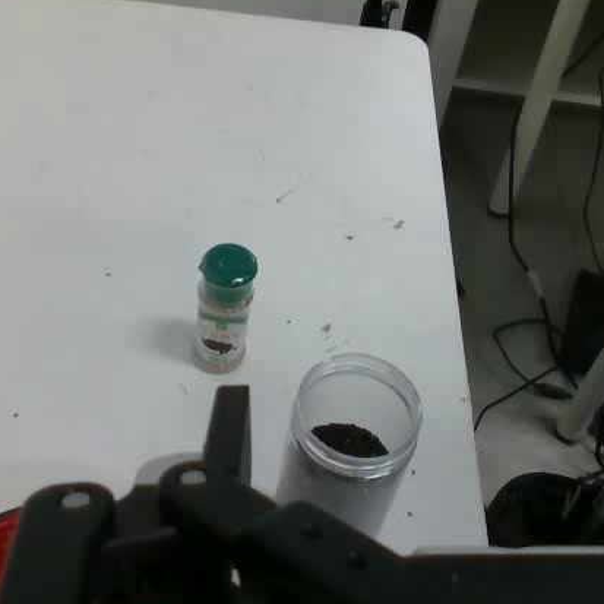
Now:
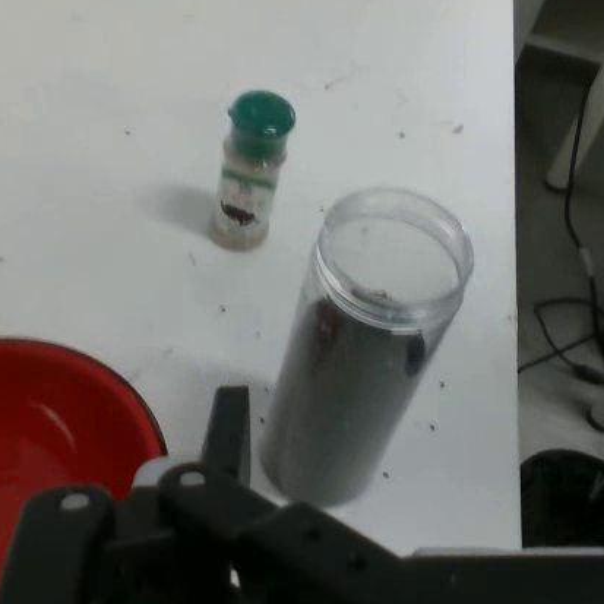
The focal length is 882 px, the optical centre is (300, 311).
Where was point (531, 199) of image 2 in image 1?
[476, 228]
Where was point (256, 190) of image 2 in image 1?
[231, 326]
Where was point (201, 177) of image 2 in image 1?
[179, 308]
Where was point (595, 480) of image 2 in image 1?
[566, 499]
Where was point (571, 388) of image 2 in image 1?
[535, 406]
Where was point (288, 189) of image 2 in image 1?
[257, 306]
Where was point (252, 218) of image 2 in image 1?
[230, 347]
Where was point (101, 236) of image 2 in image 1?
[100, 378]
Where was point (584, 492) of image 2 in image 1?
[556, 512]
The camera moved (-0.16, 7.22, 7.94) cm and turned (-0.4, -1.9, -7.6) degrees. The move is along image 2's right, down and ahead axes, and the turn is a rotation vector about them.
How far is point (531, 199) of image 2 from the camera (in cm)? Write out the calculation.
In image 1: (476, 228)
Lens distortion: small
Without the rotation = (476, 228) rotated by (0.4, 1.9, 7.6) degrees = (517, 247)
Shift in y = 247 - 199 = 48 px
Pixels from centre = 247 - 311 = -64 px
Depth = (focal length * move down - pixels from centre * move ahead) / shift = (882 * 7.22 - (-64) * 7.94) / 48 = (6368.04 - (-508.16)) / 48 = 6876.2 / 48 = 143.3 cm
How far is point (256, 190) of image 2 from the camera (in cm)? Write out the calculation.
In image 1: (231, 326)
Lens distortion: small
Without the rotation = (231, 326) rotated by (0.4, 1.9, 7.6) degrees = (259, 313)
Shift in y = 313 - 190 = 123 px
Pixels from centre = 313 - 311 = 2 px
Depth = (focal length * move down - pixels from centre * move ahead) / shift = (882 * 7.22 - 2 * 7.94) / 123 = (6368.04 - 15.88) / 123 = 6352.16 / 123 = 51.6 cm
